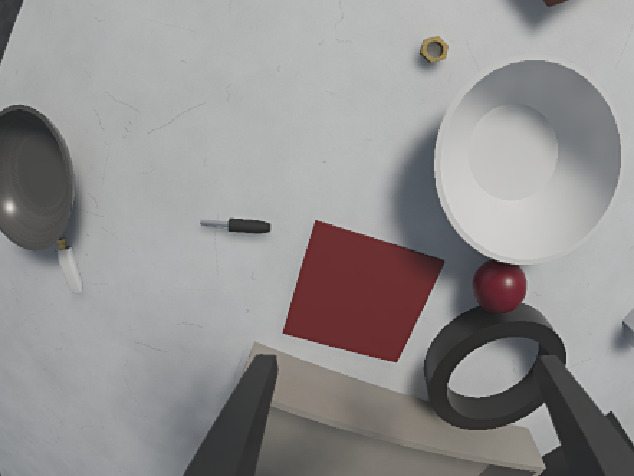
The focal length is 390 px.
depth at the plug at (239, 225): 9in
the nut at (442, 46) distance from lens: 7in
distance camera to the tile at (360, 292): 9in
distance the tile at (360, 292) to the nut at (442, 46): 6in
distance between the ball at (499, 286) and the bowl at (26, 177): 12in
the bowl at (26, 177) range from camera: 9in
